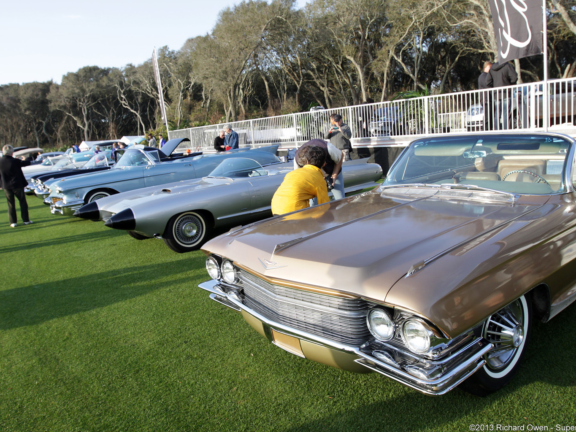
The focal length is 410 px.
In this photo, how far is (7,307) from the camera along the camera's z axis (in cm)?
478

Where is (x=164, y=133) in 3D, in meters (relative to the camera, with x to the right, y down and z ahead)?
(-8.33, -5.59, 27.80)

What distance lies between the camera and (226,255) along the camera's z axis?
293cm

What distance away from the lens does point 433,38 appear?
102 feet

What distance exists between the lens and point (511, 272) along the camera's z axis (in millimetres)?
2264

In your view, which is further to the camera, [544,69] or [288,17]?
[288,17]

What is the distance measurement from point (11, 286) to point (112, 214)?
64.0 inches

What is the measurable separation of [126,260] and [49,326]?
2.09 m

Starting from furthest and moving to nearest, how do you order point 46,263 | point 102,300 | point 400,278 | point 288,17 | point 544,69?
1. point 288,17
2. point 544,69
3. point 46,263
4. point 102,300
5. point 400,278

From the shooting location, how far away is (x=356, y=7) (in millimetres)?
28532

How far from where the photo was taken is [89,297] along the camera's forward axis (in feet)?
15.9

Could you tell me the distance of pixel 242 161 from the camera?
23.8 feet

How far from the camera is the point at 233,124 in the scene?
763 inches

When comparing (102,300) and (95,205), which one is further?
(95,205)

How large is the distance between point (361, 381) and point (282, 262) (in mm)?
1011

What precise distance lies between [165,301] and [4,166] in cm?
746

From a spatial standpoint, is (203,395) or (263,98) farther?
(263,98)

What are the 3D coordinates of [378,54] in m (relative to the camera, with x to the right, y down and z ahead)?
(6.61, -11.86, 30.34)

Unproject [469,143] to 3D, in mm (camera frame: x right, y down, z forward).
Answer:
(1647, -656, 3757)

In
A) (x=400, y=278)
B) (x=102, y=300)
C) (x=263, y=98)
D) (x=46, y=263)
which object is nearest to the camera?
(x=400, y=278)

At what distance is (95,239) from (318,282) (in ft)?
22.9

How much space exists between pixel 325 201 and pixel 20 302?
3.83m

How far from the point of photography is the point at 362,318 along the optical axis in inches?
87.0
